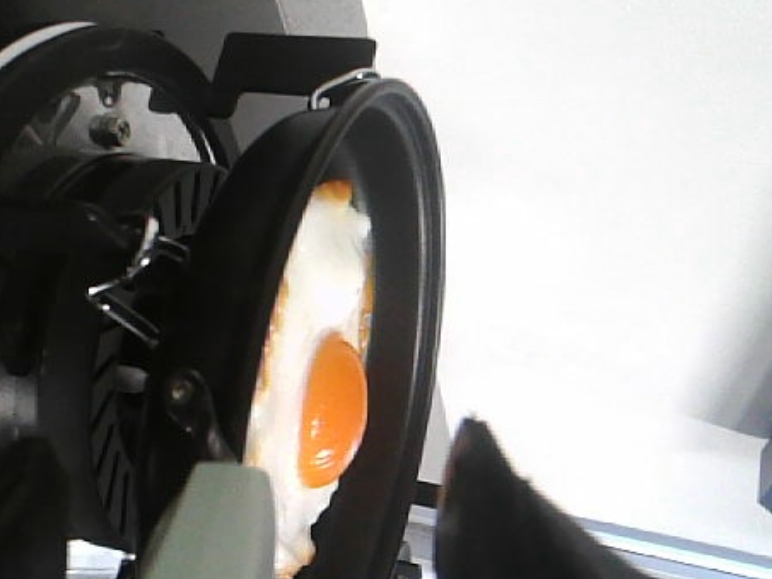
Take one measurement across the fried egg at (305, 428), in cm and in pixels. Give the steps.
Physical span ≈ 11.2 cm
Edge pixels: (291, 577), (330, 183)
Apparent span = sqrt((330 - 291)^2 + (577 - 183)^2) = 396 px
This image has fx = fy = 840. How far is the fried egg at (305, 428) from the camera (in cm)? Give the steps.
Distance from the camera = focal length * physical span / apparent span = 840 * 11.2 / 396 = 23.8 cm
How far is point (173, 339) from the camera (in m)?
0.16
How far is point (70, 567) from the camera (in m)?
0.24
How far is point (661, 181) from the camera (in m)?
0.50
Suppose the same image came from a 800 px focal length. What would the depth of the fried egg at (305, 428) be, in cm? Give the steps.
Distance from the camera = focal length * physical span / apparent span = 800 * 11.2 / 396 = 22.6 cm
